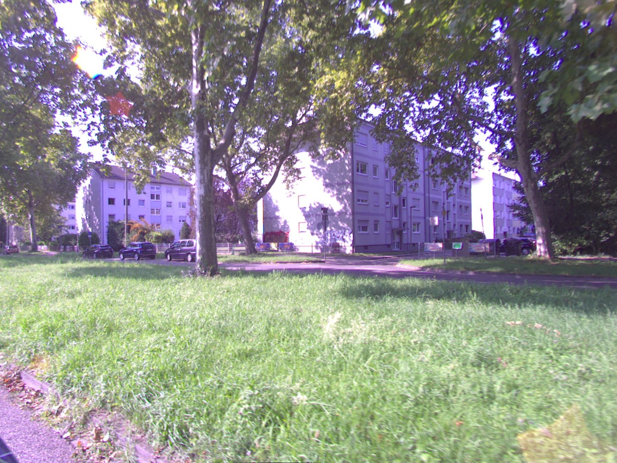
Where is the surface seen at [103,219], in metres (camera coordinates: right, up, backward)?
(-35.45, 2.05, -64.08)

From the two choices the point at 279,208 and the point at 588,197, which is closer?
the point at 588,197

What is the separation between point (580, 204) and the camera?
27.3 meters

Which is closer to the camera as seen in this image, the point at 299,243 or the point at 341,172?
the point at 341,172

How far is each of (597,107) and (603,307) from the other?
11.5 feet

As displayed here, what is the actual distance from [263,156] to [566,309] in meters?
25.6

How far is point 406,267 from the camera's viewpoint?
21450 mm

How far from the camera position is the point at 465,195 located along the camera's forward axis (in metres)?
60.8

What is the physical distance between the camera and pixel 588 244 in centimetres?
2349

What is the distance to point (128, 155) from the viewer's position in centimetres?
2880

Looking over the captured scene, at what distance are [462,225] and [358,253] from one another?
92.0 feet

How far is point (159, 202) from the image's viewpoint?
72519mm

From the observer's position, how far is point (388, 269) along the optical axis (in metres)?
19.9

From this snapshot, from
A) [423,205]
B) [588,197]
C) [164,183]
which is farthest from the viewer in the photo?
[164,183]

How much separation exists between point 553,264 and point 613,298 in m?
13.5

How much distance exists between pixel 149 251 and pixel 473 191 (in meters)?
59.7

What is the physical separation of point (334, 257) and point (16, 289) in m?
25.8

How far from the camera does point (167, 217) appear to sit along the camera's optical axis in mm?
73633

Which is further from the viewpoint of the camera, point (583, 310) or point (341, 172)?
point (341, 172)

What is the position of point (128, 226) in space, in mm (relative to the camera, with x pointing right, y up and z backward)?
(-24711, 651, -51261)

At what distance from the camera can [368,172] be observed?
38.6m

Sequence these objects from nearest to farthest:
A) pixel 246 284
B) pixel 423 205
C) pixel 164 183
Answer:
pixel 246 284, pixel 423 205, pixel 164 183

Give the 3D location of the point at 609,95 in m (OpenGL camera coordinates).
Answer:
(2.61, 1.15, -3.55)
